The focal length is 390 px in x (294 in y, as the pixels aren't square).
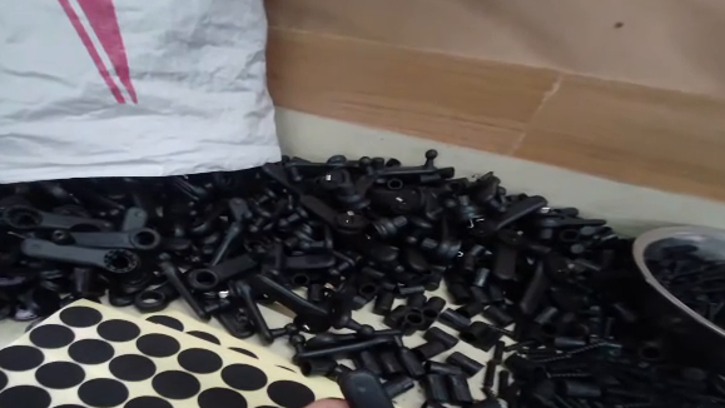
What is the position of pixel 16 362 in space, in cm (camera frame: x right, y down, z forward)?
(-27.2, 15.6, 23.9)

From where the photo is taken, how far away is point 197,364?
10.64 inches

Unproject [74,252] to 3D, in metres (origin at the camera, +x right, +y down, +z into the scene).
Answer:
(-0.269, 0.054, 0.331)

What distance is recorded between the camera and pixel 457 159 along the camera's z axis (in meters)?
0.60

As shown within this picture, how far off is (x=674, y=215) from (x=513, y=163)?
0.678 ft

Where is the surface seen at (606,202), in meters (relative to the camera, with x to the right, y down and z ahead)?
(0.301, 0.008, 0.570)

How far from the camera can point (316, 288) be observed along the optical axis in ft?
1.30

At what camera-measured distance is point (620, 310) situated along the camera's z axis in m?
0.43

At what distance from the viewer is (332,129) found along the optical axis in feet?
2.10

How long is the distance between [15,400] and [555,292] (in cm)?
50.8

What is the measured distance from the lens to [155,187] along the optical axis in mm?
482

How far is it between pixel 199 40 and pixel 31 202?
0.27 meters

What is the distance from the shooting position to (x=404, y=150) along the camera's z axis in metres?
0.62

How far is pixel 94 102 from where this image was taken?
379 mm

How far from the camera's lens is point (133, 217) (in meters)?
0.39
